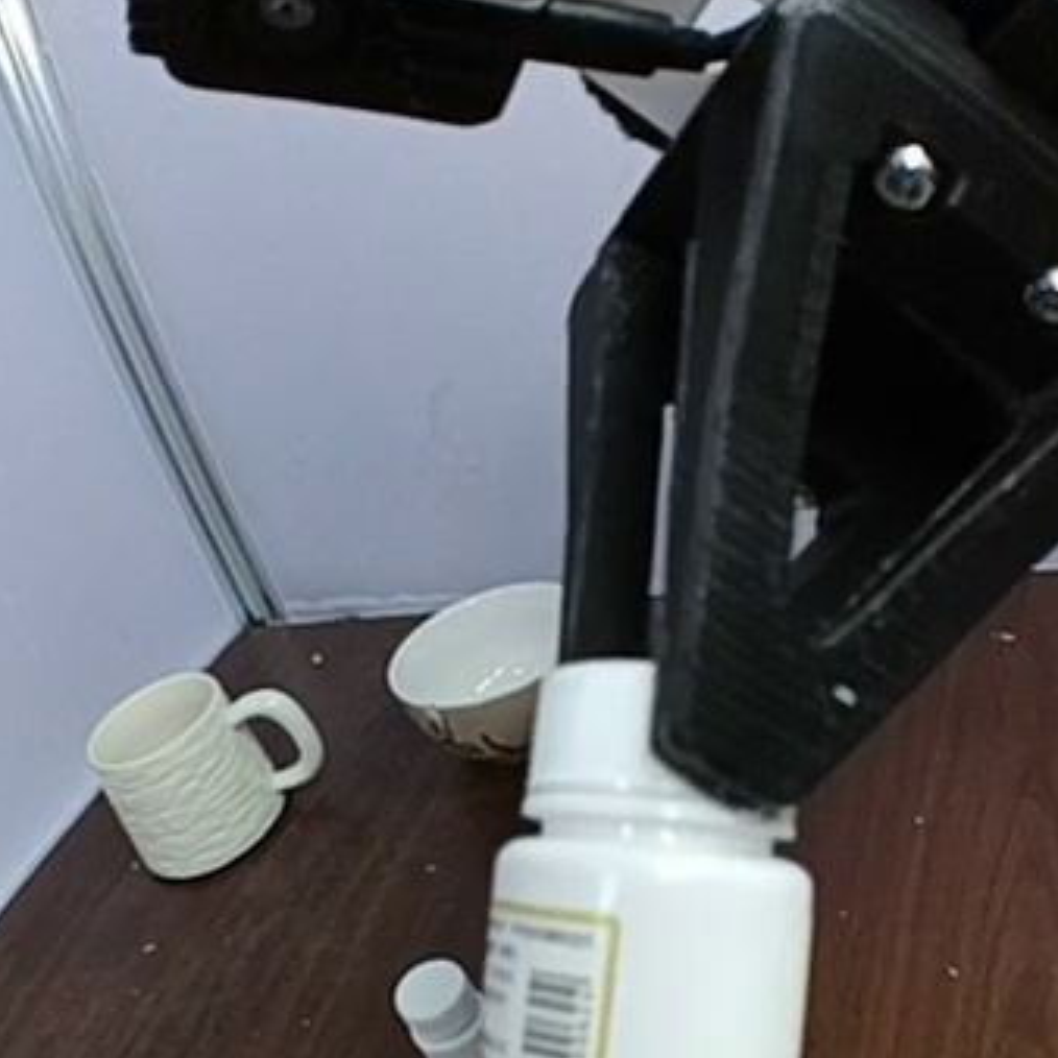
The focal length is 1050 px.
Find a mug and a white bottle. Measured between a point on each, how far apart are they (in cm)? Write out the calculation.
Mug: pixel (186, 774), depth ≈ 54.8 cm
White bottle: pixel (643, 987), depth ≈ 9.1 cm
Gap across the image ≈ 24.1 cm
Depth gap = 54.8 - 9.1 = 45.7 cm
Total distance = sqrt(gap across the image^2 + depth gap^2) = sqrt(24.1^2 + 45.7^2) = 51.7 cm
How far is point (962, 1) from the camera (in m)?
0.10
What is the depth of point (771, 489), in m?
0.10
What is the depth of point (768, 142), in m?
0.09
